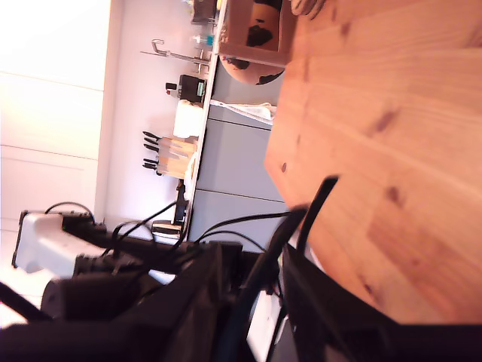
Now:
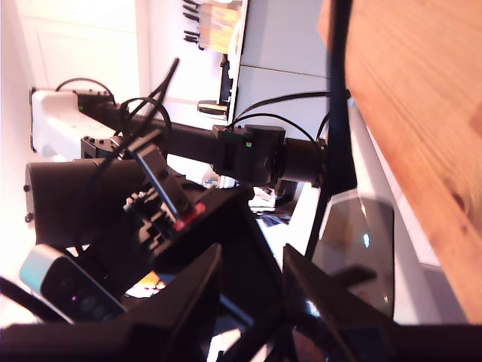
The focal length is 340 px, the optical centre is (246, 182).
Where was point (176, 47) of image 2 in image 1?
[135, 172]
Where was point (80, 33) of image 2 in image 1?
[43, 158]
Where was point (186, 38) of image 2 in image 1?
[145, 165]
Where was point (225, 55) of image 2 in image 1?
[181, 180]
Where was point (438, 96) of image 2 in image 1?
[348, 218]
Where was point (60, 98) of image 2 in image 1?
[50, 220]
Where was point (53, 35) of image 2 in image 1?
[15, 159]
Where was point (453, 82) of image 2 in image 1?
[355, 209]
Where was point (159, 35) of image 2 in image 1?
[120, 162]
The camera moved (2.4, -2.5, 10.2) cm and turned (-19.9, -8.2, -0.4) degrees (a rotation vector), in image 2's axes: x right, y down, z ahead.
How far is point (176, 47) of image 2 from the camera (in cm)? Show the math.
In image 1: (135, 172)
Lens distortion: small
With the camera's turn undone = (135, 172) rotated by (19.9, 8.2, 0.4) degrees = (182, 49)
Disparity in x = 182 − 176 = 6 px, too small to triangulate
Depth ≈ 249.7 cm
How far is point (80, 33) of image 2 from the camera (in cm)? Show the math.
In image 1: (43, 158)
Lens distortion: small
With the camera's turn undone = (43, 158) rotated by (19.9, 8.2, 0.4) degrees = (91, 36)
Disparity in x = 91 − 80 = 11 px
Pixels from centre = 91 − 246 = -155 px
Depth = (focal length × move right − pixels from centre × move ahead) / disparity = (340 × 2.4 − (-155) × 10.2) / 11 = (816 − (-1581)) / 11 = 2397 / 11 = 217.9 cm
